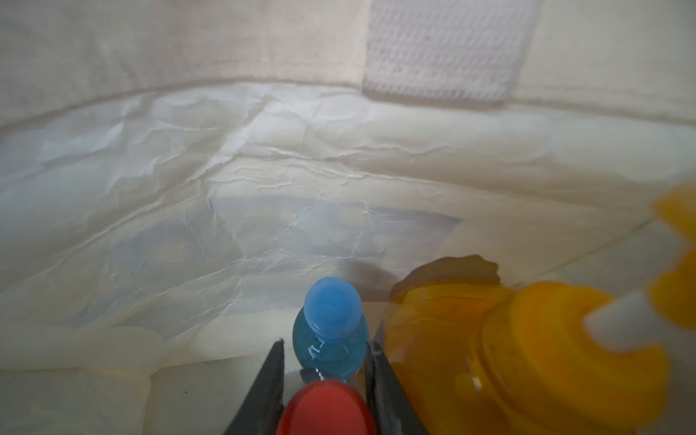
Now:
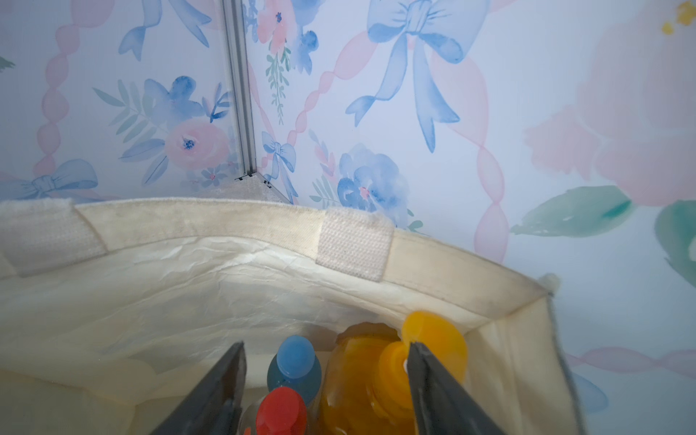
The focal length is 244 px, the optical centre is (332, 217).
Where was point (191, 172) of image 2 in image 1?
hidden
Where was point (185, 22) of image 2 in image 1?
out of view
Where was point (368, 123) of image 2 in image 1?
out of view
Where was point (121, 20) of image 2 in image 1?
out of view
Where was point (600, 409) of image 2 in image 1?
out of view
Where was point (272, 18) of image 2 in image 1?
out of view
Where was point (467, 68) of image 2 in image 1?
out of view
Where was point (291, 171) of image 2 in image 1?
hidden
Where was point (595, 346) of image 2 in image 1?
out of view
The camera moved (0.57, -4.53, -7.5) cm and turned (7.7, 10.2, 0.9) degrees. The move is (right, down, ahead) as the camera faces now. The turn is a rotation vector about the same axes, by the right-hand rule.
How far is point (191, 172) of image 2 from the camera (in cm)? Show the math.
Match in image 1: hidden, so can't triangulate
Depth ≈ 62.0 cm
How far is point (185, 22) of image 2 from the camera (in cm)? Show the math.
Match in image 1: out of view, so can't triangulate
Depth ≈ 46.5 cm
